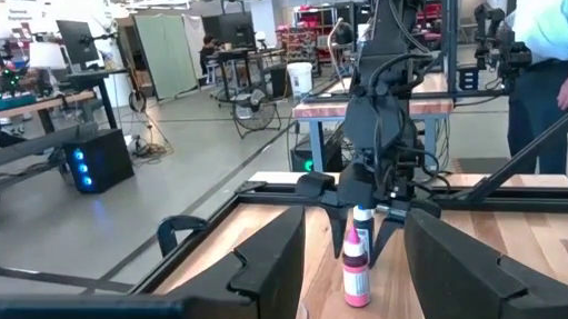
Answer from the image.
From the fingertips, the distance to the pink bottle at (355, 258) comes to 38.9cm.
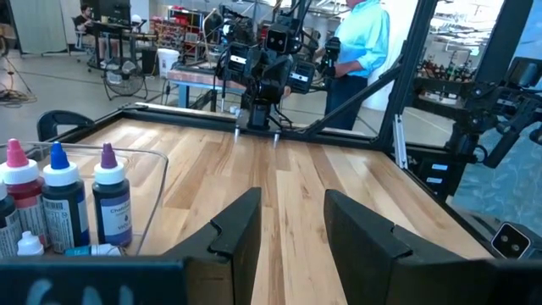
From the fingertips, the distance to the pink bottle at (23, 181) comes to 28.0cm.
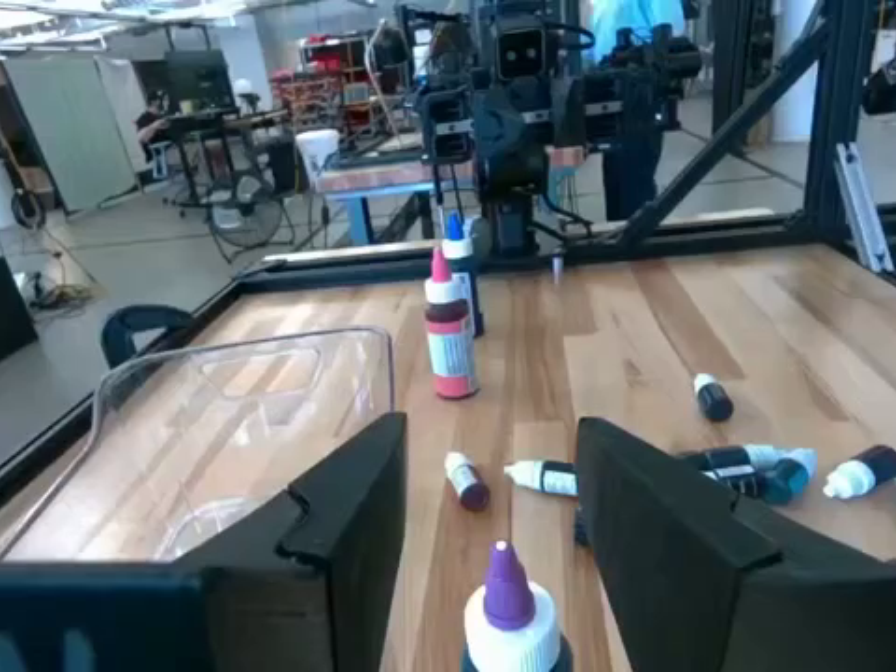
From the fingertips, the distance to the pink bottle at (447, 316) comes to 37.5cm.
